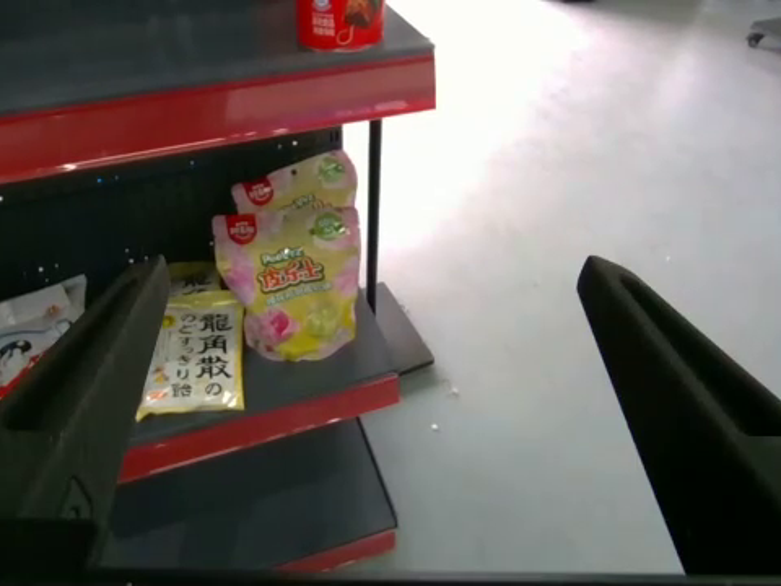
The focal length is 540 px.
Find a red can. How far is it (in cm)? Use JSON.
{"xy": [326, 31], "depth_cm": 38.1}
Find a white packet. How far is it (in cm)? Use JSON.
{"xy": [4, 334], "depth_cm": 69.8}
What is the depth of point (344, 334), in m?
0.726
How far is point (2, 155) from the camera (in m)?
0.342
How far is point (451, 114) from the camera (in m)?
2.121
